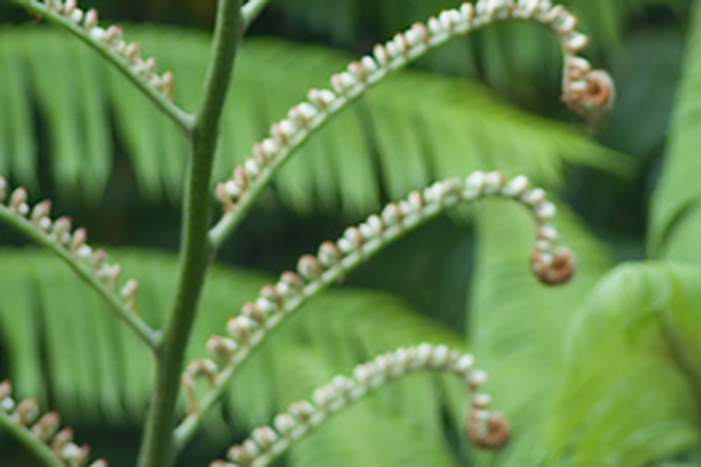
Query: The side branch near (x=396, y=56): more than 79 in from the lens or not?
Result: No
